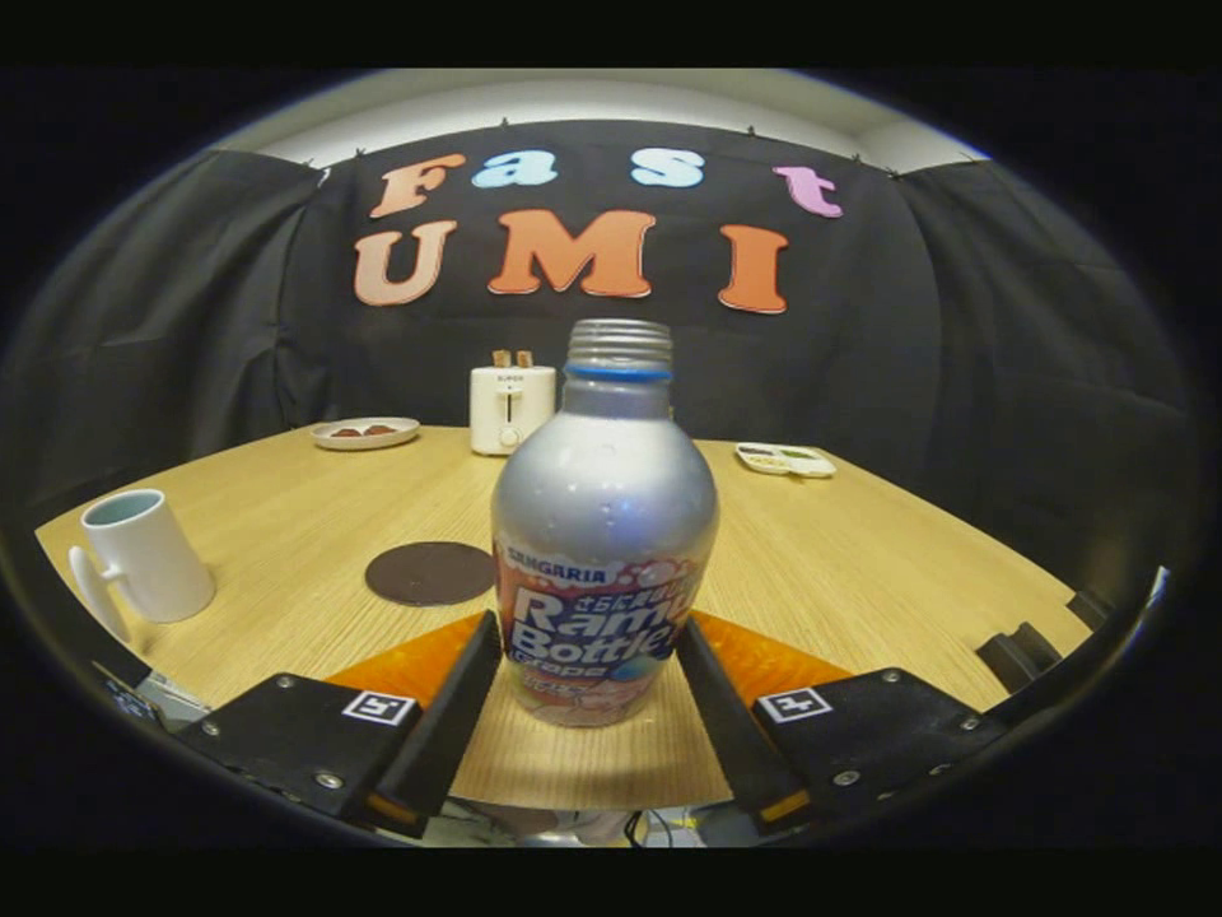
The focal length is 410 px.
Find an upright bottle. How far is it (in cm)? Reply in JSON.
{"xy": [601, 535], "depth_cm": 9.9}
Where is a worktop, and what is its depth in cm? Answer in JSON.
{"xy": [871, 561], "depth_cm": 29.0}
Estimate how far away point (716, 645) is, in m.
0.119
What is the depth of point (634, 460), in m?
0.103
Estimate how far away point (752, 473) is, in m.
0.574
